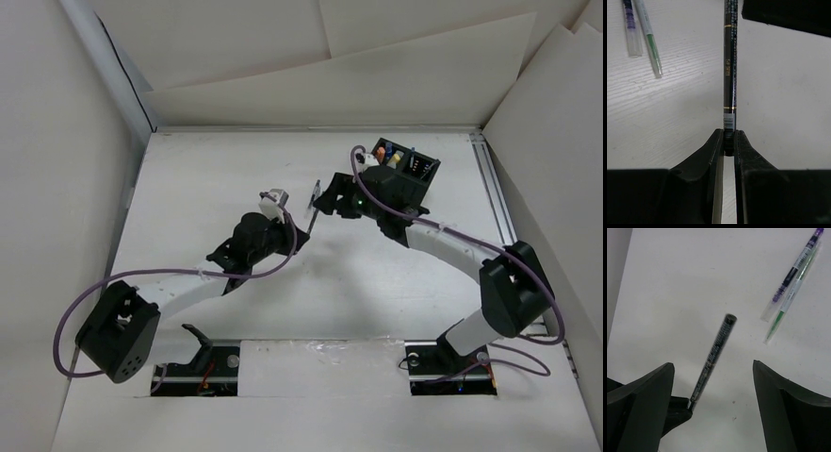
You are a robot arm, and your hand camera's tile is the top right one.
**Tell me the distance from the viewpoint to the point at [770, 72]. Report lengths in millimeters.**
I'd say 342 mm.

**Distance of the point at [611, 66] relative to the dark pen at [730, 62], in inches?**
The distance is about 6.3 in.

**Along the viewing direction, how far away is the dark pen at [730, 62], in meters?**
That's 0.140 m.

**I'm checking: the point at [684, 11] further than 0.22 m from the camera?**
yes

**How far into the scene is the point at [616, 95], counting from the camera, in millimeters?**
Estimated at 232 mm.

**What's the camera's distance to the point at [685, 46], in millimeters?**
Estimated at 281 mm.

